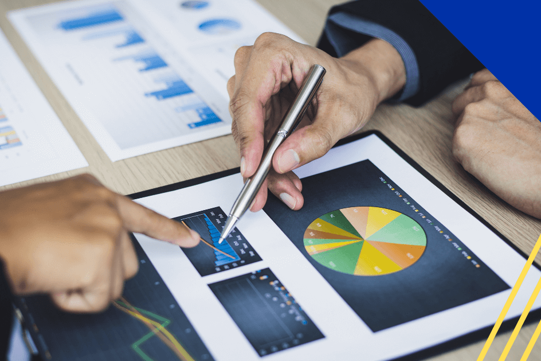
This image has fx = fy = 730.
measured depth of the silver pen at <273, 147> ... 44.5 cm
